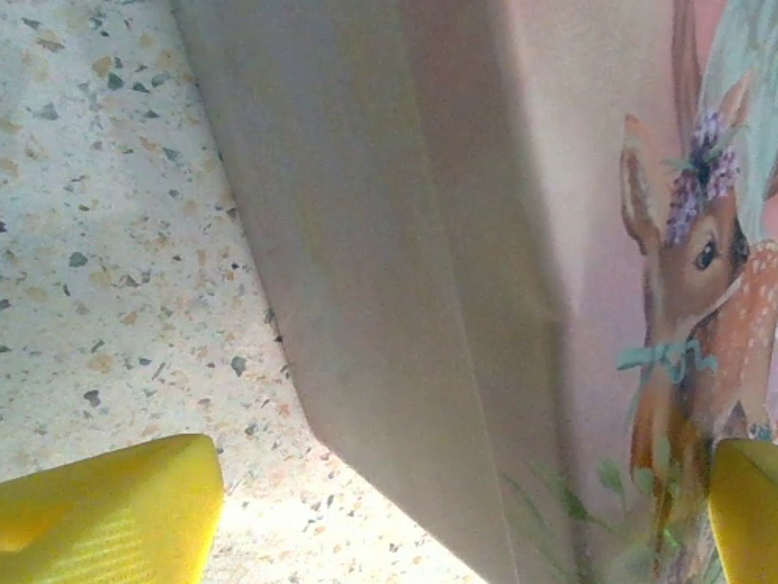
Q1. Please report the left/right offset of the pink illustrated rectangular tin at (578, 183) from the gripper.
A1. Right by 12 millimetres

